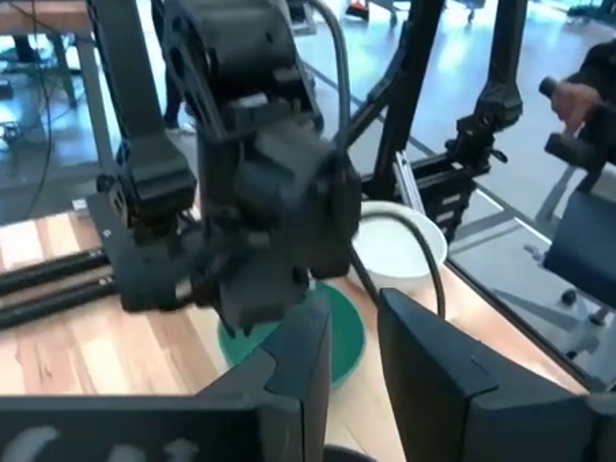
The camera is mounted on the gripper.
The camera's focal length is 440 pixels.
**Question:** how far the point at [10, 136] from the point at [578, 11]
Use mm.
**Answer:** 5480

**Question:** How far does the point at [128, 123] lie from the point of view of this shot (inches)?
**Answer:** 18.0

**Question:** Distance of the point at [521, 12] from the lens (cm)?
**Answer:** 62.3

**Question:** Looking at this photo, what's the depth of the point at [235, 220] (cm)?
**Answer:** 30.7

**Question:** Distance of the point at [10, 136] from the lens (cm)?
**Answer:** 202.7

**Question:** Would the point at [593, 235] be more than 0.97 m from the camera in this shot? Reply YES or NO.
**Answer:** YES

